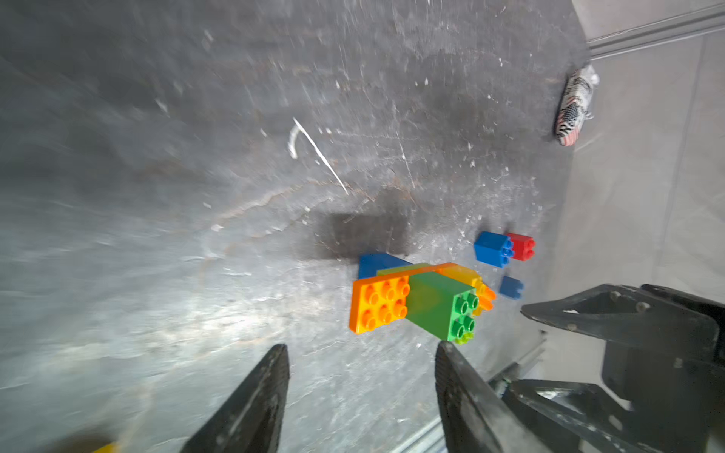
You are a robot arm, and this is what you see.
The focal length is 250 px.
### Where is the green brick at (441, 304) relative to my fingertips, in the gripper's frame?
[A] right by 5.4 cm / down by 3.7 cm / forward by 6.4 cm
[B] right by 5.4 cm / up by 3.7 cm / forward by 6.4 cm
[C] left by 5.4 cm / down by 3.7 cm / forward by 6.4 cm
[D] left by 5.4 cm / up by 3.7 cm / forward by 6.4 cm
[A] right by 5.4 cm / down by 3.7 cm / forward by 6.4 cm

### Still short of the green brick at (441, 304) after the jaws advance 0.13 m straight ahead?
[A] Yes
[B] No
[B] No

